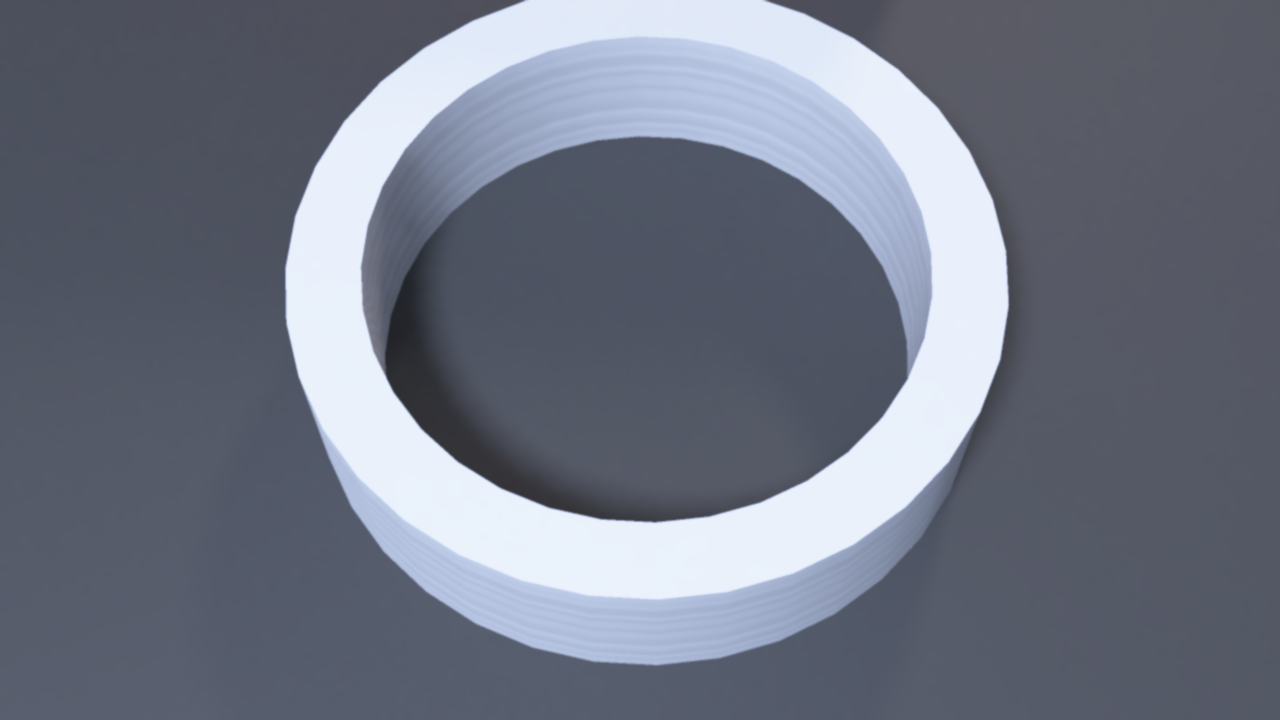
Question: Estimate how far from the lens the point at (x=416, y=497) is. [cm] Reply in plain English.
Answer: The estimated depth of the point at (x=416, y=497) from the camera is 21.0 centimeters.

Question: How long would a straight line from the point at (x=866, y=57) to the point at (x=723, y=432) be, in cm? Reply in plain English.
Answer: The straight-line distance between the point at (x=866, y=57) and the point at (x=723, y=432) is 5.7 centimeters.

Question: camera to the point at (x=866, y=57) distance pls
[cm] Reply in plain English.
Answer: The point at (x=866, y=57) lies at roughly 24.3 centimeters from the camera.

Question: please estimate depth for the point at (x=946, y=242)
[cm] Reply in plain English.
Answer: From the viewpoint of this photo, the point at (x=946, y=242) is 22.8 centimeters away.

Question: The point at (x=723, y=432) is how far from the camera, in cm? Reply in plain English.
Answer: The camera is separated from the point at (x=723, y=432) by 24.1 centimeters.

Question: Report the depth value at the point at (x=988, y=357). [cm] Reply in plain English.
Answer: The photo places the point at (x=988, y=357) at a depth of 21.9 centimeters.

Question: I'd like the distance from the camera to the point at (x=883, y=66). [cm] Reply in plain English.
Answer: The photo places the point at (x=883, y=66) at a depth of 24.2 centimeters.

